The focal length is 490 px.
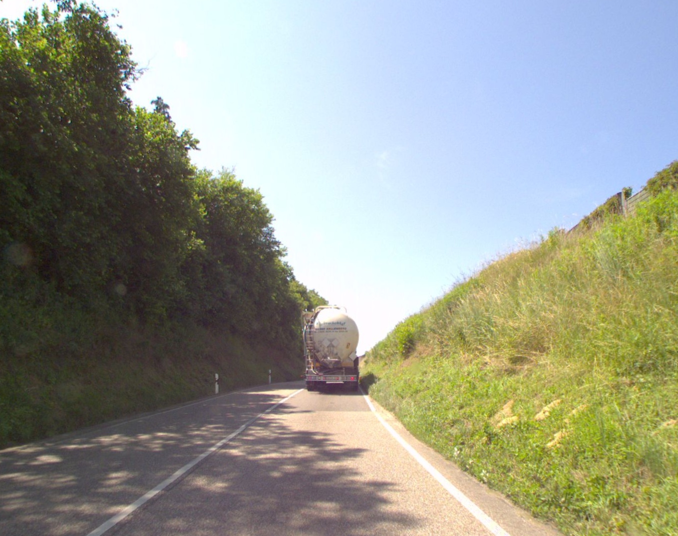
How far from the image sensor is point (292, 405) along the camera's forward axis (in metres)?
15.2

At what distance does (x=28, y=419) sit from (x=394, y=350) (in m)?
16.1

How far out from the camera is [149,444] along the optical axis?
318 inches

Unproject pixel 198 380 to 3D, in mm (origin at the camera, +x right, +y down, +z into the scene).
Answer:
(-6541, 5158, 21696)

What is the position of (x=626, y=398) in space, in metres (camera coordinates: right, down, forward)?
(3.50, 1.59, 5.91)

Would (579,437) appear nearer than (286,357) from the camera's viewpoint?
Yes

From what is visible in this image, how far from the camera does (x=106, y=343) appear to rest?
50.5 feet

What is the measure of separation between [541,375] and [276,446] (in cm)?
469

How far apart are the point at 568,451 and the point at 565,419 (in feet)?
3.14

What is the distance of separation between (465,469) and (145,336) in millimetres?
16951

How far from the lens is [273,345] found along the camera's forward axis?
5686 cm

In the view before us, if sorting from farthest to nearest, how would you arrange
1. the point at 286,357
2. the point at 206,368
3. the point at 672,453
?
1. the point at 286,357
2. the point at 206,368
3. the point at 672,453

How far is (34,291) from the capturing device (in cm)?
1358

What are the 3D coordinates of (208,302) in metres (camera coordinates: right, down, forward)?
(-7.96, 2.11, 29.25)

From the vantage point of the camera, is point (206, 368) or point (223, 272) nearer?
point (206, 368)

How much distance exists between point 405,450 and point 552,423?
222 cm

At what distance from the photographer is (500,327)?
1034 cm

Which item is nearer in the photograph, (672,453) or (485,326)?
(672,453)

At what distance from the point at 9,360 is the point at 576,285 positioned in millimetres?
12614

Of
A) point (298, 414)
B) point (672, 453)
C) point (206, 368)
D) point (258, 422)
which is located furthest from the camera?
point (206, 368)

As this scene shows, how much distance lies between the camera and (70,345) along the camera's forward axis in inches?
522

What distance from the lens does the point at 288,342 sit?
172 feet

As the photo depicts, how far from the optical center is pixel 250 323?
43316 millimetres
